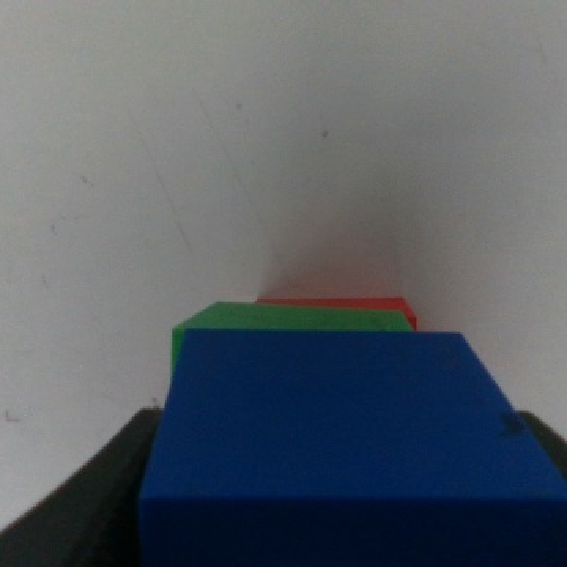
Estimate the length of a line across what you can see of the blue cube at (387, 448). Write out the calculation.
Actual size ≈ 5.5 cm
Endpoints: (153, 448), (539, 448)
Size in the image = 539 - 153 = 386 px
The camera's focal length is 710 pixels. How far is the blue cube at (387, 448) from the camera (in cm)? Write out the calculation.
Depth = focal length * actual size / size in the image = 710 * 5.5 / 386 = 10.1 cm
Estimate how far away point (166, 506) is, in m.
0.090
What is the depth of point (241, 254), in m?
0.237
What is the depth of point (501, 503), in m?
0.094
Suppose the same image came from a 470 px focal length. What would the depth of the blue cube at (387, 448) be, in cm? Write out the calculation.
Depth = focal length * actual size / size in the image = 470 * 5.5 / 386 = 6.7 cm
